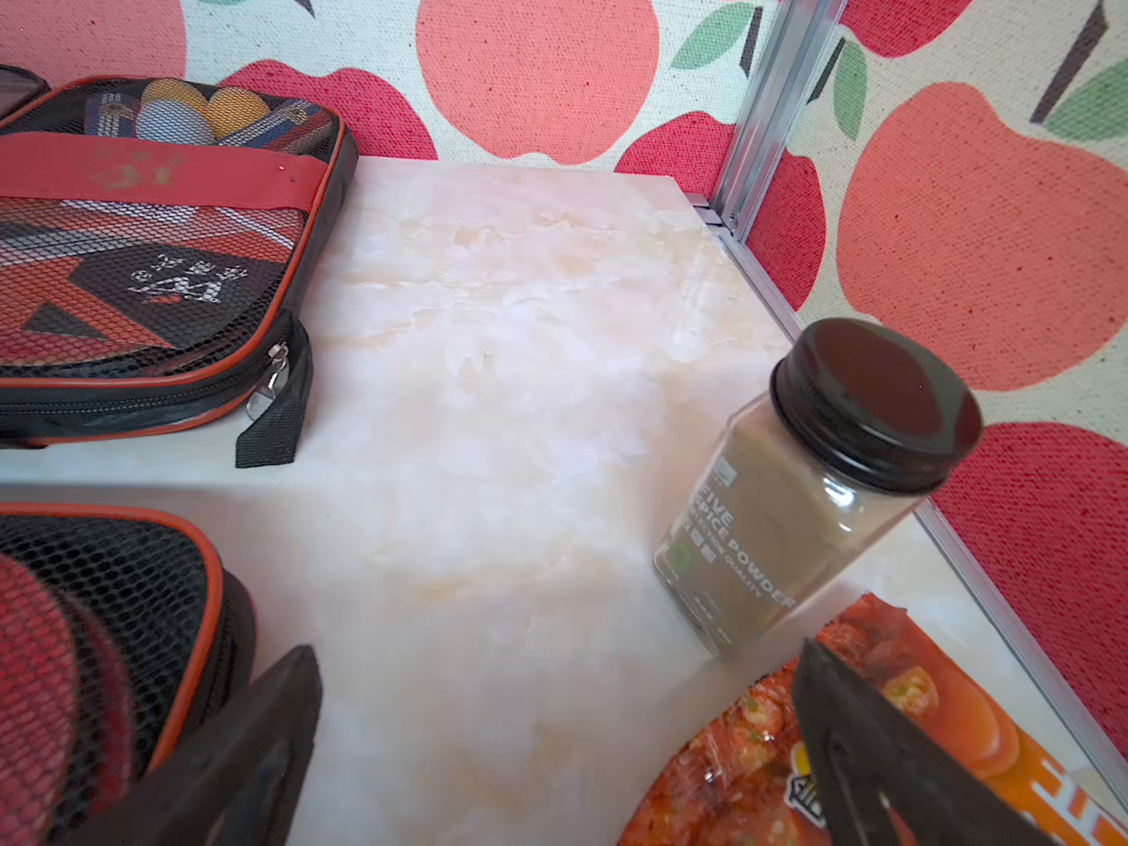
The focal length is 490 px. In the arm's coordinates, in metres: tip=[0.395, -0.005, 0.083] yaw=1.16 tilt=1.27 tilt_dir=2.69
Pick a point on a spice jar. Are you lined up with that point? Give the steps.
Spice jar: at (809, 488)
Spot straight below the gripper: (517, 765)
Error right in the picture ≈ 0.060 m
Error up in the picture ≈ 0.038 m
Picture right, in the arm's axes = (cos(yaw), sin(yaw)) = (cos(1.16), sin(1.16)) = (0.399, 0.917)
Picture up, in the arm's axes = (-sin(yaw), cos(yaw)) = (-0.917, 0.399)
Move = error right · picture right + error up · picture up = 0.060 · (0.399, 0.917) + 0.038 · (-0.917, 0.399) = (-0.011, 0.070) m
New position = tip + move = (0.395, -0.005) + (-0.011, 0.070) = (0.384, 0.065) m
Length of the move = √((-0.011)² + 0.070²) = 0.071 m
Lined up (within 0.02 m)? 0.071 ≥ 0.02, so no
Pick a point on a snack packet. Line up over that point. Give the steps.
Snack packet: at (756, 767)
Spot straight below the gripper: (517, 765)
Error right in the picture ≈ 0.067 m
Error up in the picture ≈ 0.000 m
Picture right, in the arm's axes = (cos(yaw), sin(yaw)) = (cos(1.16), sin(1.16)) = (0.399, 0.917)
Picture up, in the arm's axes = (-sin(yaw), cos(yaw)) = (-0.917, 0.399)
Move = error right · picture right + error up · picture up = 0.067 · (0.399, 0.917) + 0.000 · (-0.917, 0.399) = (0.027, 0.061) m
New position = tip + move = (0.395, -0.005) + (0.027, 0.061) = (0.422, 0.056) m
Length of the move = √(0.027² + 0.061²) = 0.067 m
Lined up before moving (within 0.02 m)? 0.067 ≥ 0.02, so no
